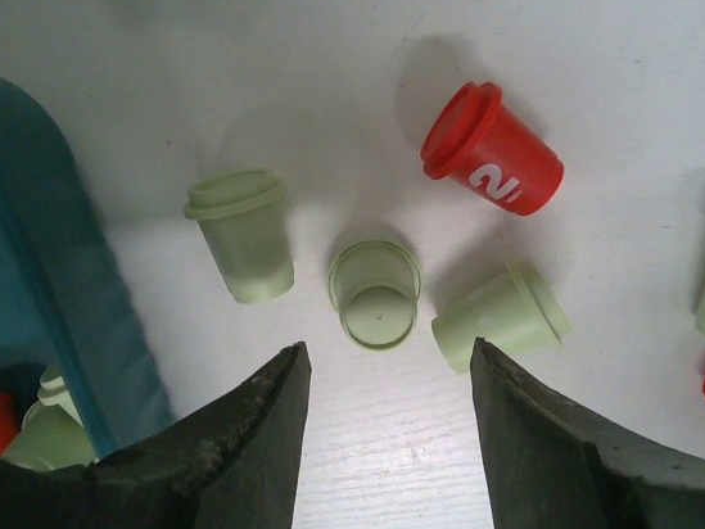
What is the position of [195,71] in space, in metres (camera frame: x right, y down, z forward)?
(-0.057, -0.070, 0.185)

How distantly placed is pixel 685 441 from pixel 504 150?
15.4 centimetres

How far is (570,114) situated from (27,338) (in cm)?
23.3

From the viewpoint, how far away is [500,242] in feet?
0.636

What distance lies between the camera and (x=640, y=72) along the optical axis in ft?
0.586

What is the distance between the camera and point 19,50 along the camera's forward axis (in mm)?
186

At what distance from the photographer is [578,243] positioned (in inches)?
7.58

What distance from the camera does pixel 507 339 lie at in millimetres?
174

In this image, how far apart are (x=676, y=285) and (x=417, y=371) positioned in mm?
108

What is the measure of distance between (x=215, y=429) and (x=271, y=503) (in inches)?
0.86

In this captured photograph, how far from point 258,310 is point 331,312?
3.0 centimetres

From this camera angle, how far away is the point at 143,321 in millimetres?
206

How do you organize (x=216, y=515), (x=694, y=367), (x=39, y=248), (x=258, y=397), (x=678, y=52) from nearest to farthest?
1. (x=216, y=515)
2. (x=258, y=397)
3. (x=39, y=248)
4. (x=678, y=52)
5. (x=694, y=367)

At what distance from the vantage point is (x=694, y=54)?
177 millimetres

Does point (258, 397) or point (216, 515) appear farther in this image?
point (258, 397)

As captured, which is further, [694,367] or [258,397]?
[694,367]

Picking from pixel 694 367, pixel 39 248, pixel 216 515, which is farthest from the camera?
pixel 694 367

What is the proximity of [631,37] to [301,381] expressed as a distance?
0.164m

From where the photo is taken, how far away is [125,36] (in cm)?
18.3

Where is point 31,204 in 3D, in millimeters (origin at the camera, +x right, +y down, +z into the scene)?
(-91, -17, 143)

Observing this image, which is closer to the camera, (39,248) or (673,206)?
(39,248)

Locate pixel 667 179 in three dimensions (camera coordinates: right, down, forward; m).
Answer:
(0.118, -0.032, 0.186)

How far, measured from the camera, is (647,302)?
196mm
